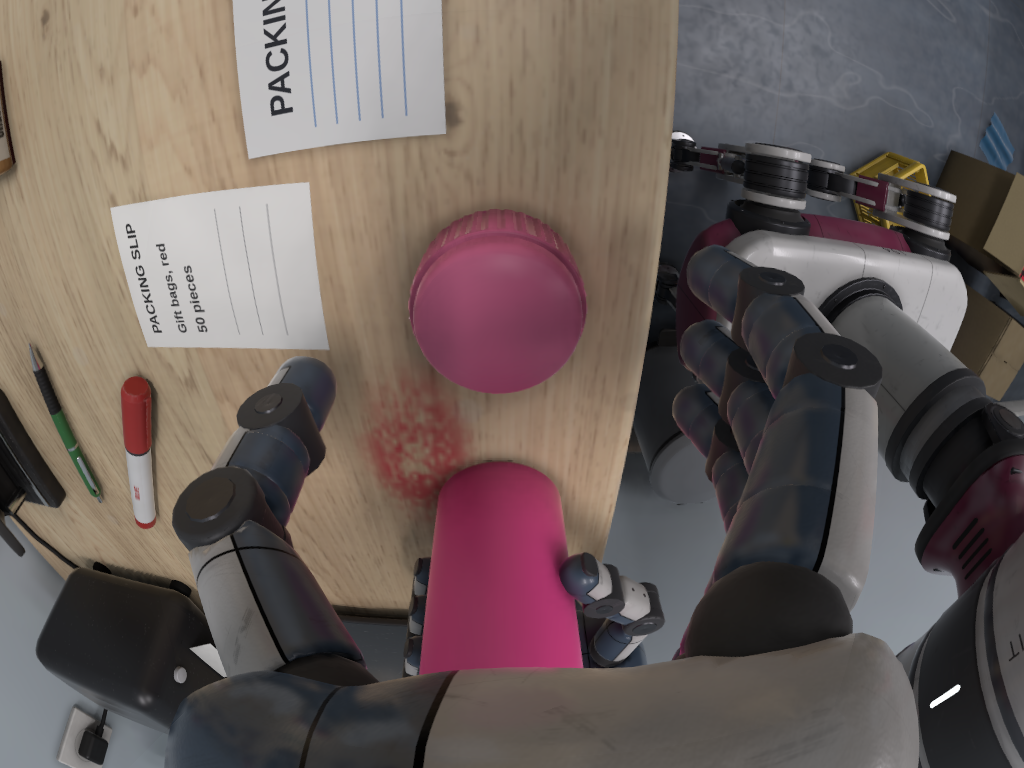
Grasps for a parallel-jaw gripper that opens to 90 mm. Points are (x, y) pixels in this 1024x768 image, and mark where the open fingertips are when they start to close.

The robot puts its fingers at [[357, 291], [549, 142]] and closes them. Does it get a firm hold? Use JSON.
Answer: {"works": false, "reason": "slips"}

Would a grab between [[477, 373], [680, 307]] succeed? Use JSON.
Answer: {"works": false, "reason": "slips"}

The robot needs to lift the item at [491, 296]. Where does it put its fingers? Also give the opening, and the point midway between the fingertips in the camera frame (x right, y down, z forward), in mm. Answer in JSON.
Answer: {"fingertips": [[386, 291], [609, 289]], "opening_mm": 85, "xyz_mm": [-5, -35, 175]}

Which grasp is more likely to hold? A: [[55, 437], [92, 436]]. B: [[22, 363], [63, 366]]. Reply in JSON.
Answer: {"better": "A", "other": "off_balance"}

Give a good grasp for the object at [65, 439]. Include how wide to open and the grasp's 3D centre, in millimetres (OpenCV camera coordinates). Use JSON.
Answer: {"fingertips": [[54, 438], [91, 429]], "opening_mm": 56, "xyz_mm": [-298, 34, 224]}

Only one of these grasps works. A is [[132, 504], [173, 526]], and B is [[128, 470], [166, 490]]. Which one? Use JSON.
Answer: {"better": "B", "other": "off_balance"}

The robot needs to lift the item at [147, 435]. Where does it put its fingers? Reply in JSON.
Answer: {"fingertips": [[116, 441], [176, 469]]}

